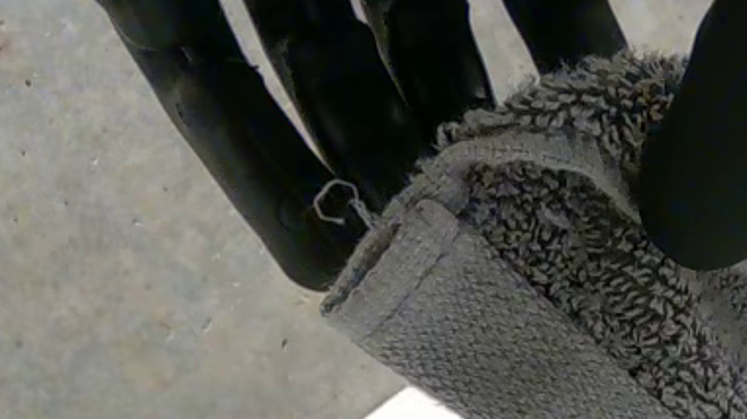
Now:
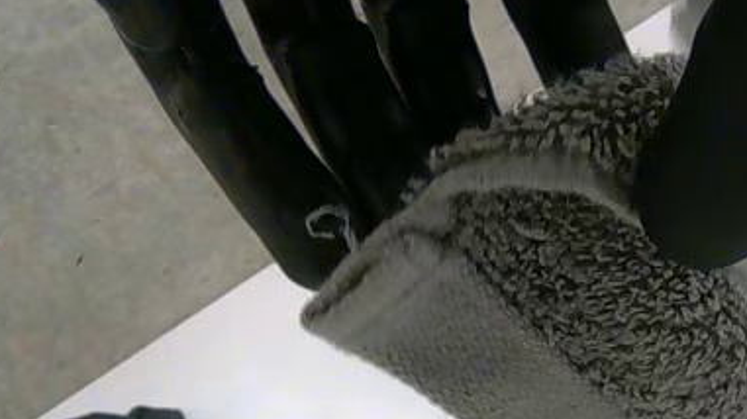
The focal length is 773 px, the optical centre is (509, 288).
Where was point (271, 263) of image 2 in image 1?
hidden
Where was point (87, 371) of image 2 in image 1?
out of view
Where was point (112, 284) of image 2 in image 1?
[315, 367]
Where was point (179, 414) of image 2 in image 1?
out of view
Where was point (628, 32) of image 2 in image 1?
out of view
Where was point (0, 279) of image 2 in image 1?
[211, 364]
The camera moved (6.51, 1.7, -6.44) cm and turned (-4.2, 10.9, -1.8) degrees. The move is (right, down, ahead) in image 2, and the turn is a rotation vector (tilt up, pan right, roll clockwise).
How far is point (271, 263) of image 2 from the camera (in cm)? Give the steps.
Same point in image 1: hidden, so can't triangulate
Estimated depth: about 78.2 cm
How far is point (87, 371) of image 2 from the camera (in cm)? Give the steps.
Same point in image 1: out of view, so can't triangulate
Estimated depth: about 71.1 cm
